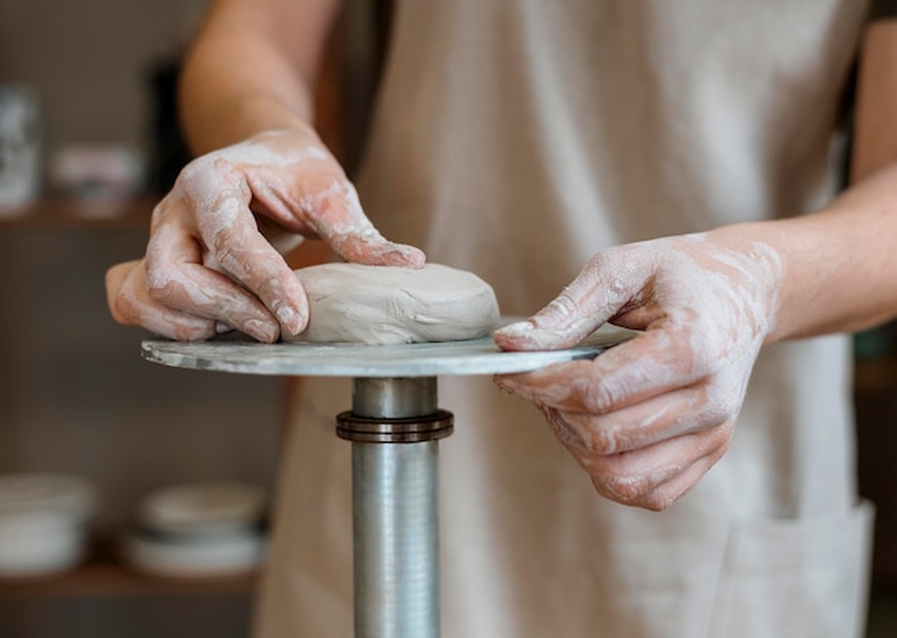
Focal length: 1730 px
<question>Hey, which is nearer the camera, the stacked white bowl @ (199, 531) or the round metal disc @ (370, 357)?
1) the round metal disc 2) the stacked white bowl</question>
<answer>1) the round metal disc</answer>
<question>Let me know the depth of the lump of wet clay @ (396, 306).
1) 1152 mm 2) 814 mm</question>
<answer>2) 814 mm</answer>
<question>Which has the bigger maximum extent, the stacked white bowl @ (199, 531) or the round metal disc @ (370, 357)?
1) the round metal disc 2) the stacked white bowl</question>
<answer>1) the round metal disc</answer>
